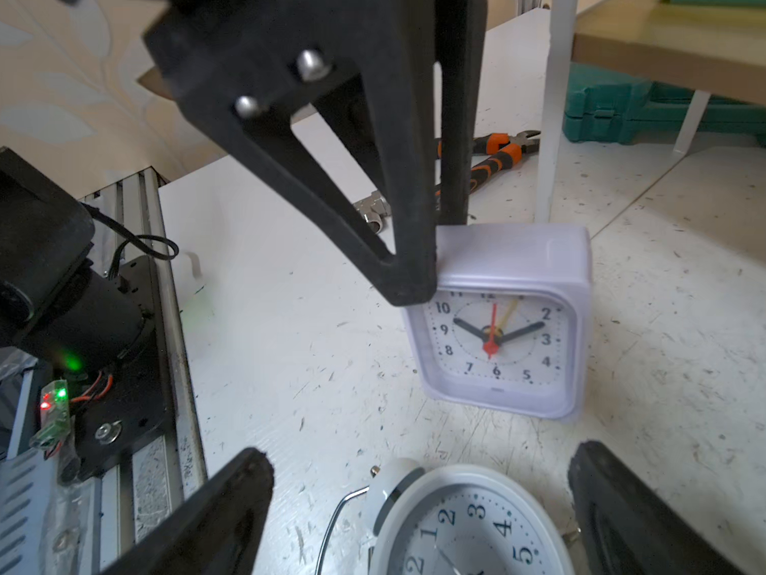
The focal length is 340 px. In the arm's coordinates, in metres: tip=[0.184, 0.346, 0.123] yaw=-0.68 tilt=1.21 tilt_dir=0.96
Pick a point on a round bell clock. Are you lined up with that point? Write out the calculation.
Round bell clock: pixel (467, 534)
Where the gripper would land, going straight down: (446, 518)
Offset right in the picture ≈ 0.009 m
Offset up in the picture ≈ -0.004 m
Picture right, in the arm's axes = (cos(yaw), sin(yaw)) = (cos(-0.68), sin(-0.68)) = (0.778, -0.629)
Picture up, in the arm's axes = (-sin(yaw), cos(yaw)) = (0.629, 0.778)
Move = offset right · picture right + offset up · picture up = 0.009 · (0.778, -0.629) + (-0.004) · (0.629, 0.778) = (0.004, -0.009) m
Goal = tip + move = (0.184, 0.346) + (0.004, -0.009) = (0.188, 0.337) m
Length of the move = √(0.004² + (-0.009)²) = 0.010 m
Lined up (within 0.02 m)? 0.010 < 0.02, so yes
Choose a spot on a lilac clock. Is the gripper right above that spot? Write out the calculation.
Lilac clock: pixel (504, 334)
Where the gripper would land, going straight down: (446, 518)
Offset right in the picture ≈ 0.030 m
Offset up in the picture ≈ 0.038 m
Picture right, in the arm's axes = (cos(yaw), sin(yaw)) = (cos(-0.68), sin(-0.68)) = (0.778, -0.629)
Picture up, in the arm's axes = (-sin(yaw), cos(yaw)) = (0.629, 0.778)
Move = offset right · picture right + offset up · picture up = 0.030 · (0.778, -0.629) + 0.038 · (0.629, 0.778) = (0.047, 0.011) m
Goal = tip + move = (0.184, 0.346) + (0.047, 0.011) = (0.231, 0.357) m
Length of the move = √(0.047² + 0.011²) = 0.048 m
Lined up (within 0.02 m)? 0.048 ≥ 0.02, so no
